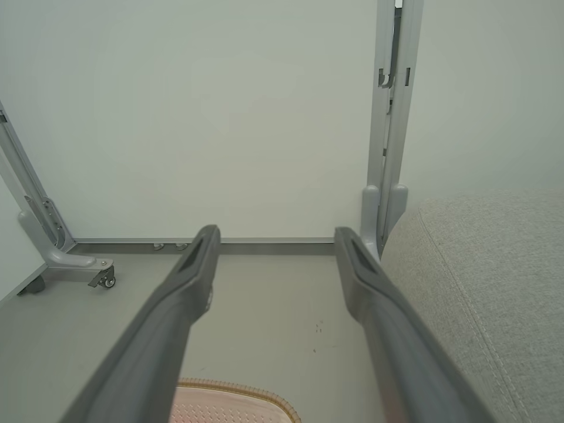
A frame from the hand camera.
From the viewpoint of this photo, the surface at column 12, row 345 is 674 millimeters away.
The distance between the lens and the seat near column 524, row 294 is 275 millimeters.
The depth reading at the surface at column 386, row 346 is 69 millimeters.
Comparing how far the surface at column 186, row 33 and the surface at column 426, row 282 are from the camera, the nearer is the surface at column 426, row 282.
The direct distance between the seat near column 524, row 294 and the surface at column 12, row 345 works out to 1036 millimeters.
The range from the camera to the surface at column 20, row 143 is 767 millimeters.
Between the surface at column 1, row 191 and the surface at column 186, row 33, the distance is 629 millimeters.
